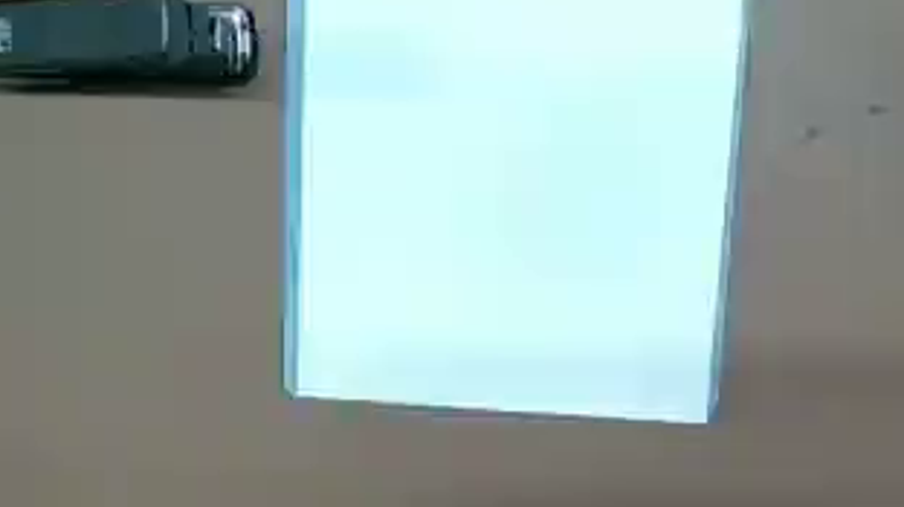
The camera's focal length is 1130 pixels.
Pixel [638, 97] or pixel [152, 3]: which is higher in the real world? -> Pixel [152, 3]
